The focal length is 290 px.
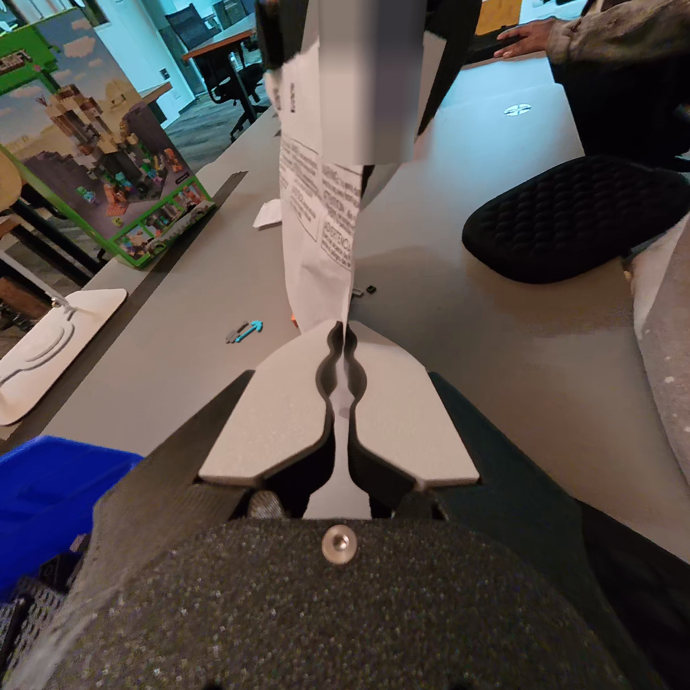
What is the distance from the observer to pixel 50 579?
0.212 meters

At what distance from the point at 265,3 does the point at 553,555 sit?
228mm

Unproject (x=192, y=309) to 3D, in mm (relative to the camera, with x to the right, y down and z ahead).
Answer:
(-204, -48, 387)

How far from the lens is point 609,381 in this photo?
199 millimetres

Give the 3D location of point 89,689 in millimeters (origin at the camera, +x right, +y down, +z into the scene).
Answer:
(-31, 42, 35)

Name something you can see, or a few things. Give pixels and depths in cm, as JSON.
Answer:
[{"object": "grey table", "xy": [467, 354], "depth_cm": 23.9}, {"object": "blue bin", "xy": [48, 496], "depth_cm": 19.7}, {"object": "lego box", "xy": [101, 156], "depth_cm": 42.0}, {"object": "white paper bag", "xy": [317, 209], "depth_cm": 13.1}, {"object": "light-blue pickaxe", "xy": [253, 327], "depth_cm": 32.8}, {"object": "black cushion", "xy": [571, 220], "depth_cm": 26.5}]

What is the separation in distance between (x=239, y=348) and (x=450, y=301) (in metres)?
0.226

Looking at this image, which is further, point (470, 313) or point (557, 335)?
point (470, 313)

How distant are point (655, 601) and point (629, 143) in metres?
1.042

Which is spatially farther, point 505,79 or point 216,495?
point 505,79

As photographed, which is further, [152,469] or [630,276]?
[630,276]

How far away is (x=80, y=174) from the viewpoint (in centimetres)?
40.9

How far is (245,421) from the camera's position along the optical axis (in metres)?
0.076

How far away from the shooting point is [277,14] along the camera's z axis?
0.138m

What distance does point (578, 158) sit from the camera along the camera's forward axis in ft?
1.020

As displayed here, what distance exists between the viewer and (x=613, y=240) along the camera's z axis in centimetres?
24.4

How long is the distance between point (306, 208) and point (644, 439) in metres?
0.238

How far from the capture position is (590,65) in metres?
0.570
